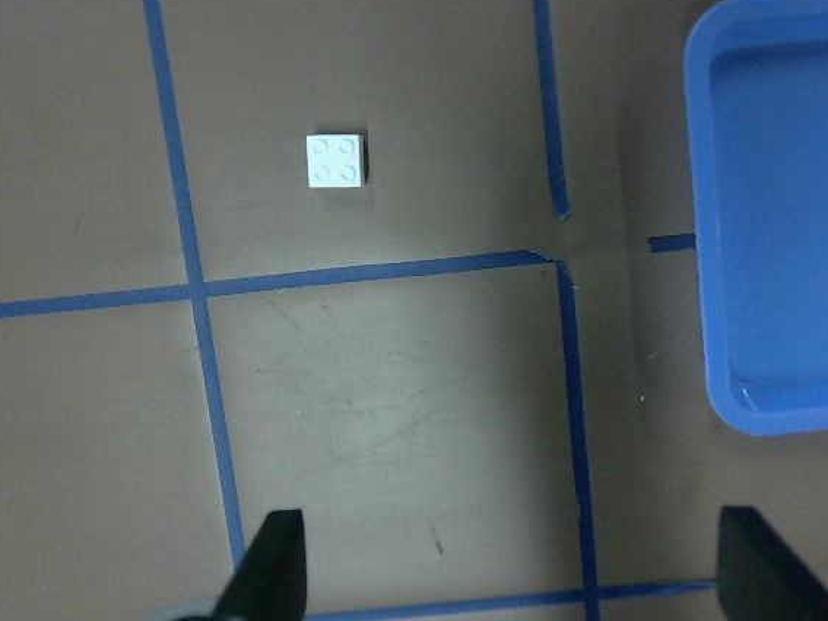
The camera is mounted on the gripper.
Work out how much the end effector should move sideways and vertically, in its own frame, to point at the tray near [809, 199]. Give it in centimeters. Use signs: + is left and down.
(-22.2, -7.5)

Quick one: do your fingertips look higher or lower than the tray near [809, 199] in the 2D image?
lower

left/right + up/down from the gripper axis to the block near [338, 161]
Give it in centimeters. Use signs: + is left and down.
(9.8, -10.1)

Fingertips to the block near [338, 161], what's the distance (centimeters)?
34.5

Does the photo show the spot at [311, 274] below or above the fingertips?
above

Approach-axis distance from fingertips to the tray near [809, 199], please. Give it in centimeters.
30.4

